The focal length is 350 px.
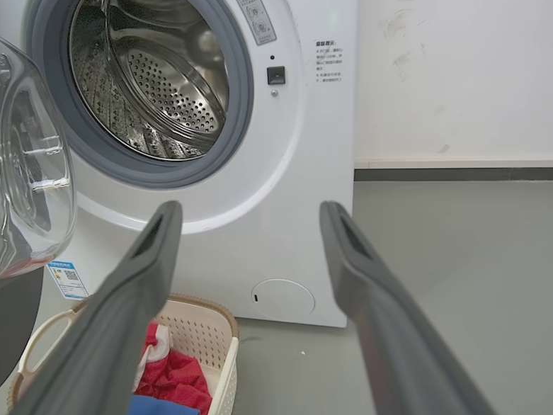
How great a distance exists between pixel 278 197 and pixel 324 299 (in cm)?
22.5

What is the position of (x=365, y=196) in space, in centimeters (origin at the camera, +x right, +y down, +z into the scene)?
(26.3, -3.5, 108.5)

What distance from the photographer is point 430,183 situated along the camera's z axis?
3.645ft

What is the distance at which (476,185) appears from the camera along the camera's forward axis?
1.083m

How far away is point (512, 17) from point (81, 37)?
978 mm

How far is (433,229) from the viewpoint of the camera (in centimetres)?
93.5

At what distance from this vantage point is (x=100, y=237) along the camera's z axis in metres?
0.622

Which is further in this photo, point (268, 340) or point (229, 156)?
point (268, 340)

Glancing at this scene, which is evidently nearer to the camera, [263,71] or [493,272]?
[263,71]

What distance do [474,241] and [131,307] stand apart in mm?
953

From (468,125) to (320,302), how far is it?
72.4 cm

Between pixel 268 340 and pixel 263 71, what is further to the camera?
pixel 268 340

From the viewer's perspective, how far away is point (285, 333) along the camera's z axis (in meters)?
0.696

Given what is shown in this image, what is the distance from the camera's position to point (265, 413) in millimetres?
572

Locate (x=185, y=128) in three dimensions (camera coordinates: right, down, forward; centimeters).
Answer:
(-24.2, -20.8, 89.3)

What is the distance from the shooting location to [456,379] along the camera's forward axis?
6.4 centimetres

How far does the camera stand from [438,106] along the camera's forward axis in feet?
3.301

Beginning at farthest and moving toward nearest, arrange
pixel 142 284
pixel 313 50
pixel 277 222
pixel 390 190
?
1. pixel 390 190
2. pixel 277 222
3. pixel 313 50
4. pixel 142 284

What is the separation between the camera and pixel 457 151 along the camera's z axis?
3.493 ft

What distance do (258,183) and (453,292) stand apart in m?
0.500

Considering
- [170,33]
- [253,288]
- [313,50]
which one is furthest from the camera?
[170,33]

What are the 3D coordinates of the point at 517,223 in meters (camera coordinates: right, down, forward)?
(0.604, 0.039, 0.925)

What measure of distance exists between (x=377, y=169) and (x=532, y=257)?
1.517ft
